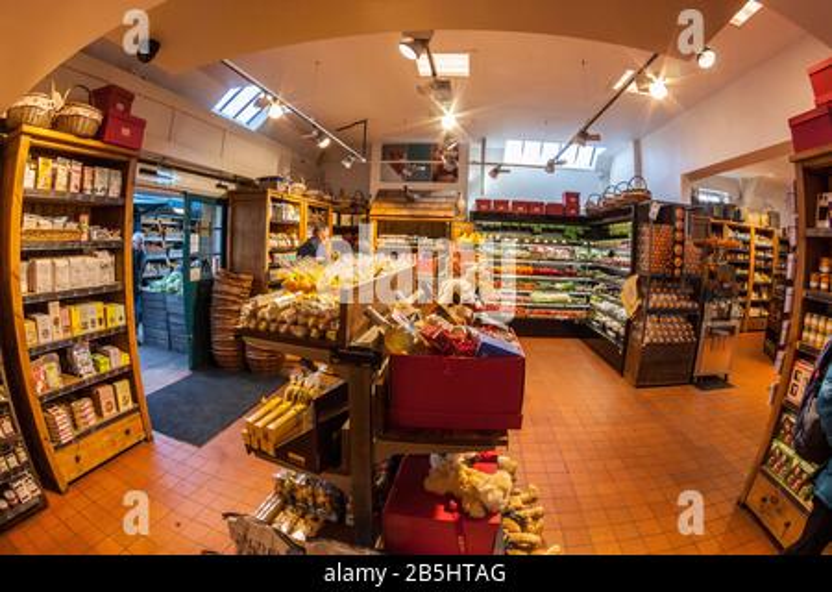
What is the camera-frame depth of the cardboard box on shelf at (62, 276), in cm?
273.4
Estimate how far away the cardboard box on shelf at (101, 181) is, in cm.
291.0
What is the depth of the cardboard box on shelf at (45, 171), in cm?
260.9
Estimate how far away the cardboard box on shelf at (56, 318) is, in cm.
273.4
